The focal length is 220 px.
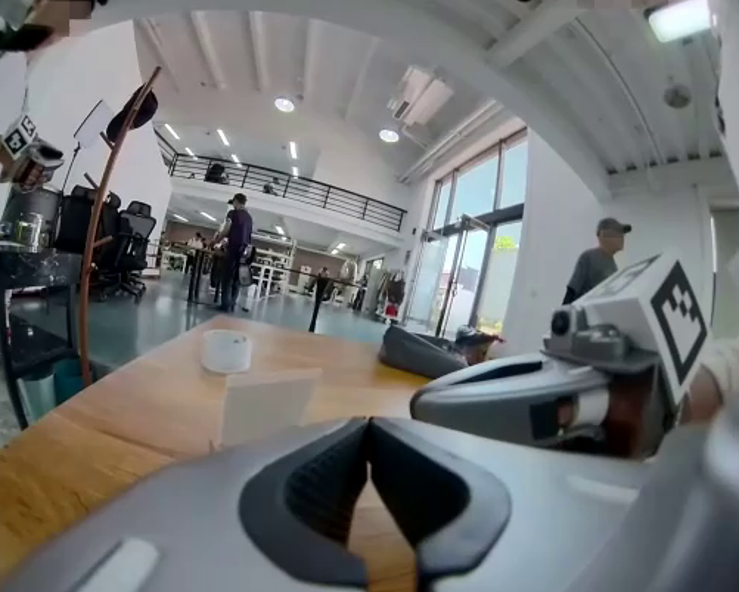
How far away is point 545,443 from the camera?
3.18 inches

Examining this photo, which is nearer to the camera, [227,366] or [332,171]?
[227,366]

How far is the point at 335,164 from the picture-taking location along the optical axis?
555.5 centimetres

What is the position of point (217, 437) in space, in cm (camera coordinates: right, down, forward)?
(-19.8, 18.5, 22.3)

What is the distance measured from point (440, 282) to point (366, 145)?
4.29 m

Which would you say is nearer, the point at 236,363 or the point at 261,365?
the point at 236,363

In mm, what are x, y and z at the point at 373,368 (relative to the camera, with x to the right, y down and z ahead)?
(14, 222, 661)

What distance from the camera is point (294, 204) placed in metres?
5.43

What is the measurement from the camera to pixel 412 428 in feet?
0.30

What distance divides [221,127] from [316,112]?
2531 millimetres

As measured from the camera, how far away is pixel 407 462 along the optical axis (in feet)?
0.25

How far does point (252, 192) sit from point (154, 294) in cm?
384.5

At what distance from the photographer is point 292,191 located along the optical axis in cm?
544.8

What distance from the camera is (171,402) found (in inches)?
9.68

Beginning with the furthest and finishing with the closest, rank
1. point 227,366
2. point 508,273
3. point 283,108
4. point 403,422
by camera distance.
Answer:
point 283,108
point 508,273
point 227,366
point 403,422

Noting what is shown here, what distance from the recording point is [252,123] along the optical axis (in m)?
4.58

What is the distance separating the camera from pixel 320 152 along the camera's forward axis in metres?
5.34

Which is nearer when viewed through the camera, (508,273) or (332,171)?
(508,273)

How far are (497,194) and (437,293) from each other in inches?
96.10

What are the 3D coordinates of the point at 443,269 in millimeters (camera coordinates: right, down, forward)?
(1706, -621, 5027)

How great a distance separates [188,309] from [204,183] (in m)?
4.40

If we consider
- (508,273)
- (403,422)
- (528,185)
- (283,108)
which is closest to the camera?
(403,422)

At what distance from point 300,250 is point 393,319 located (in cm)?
318.7
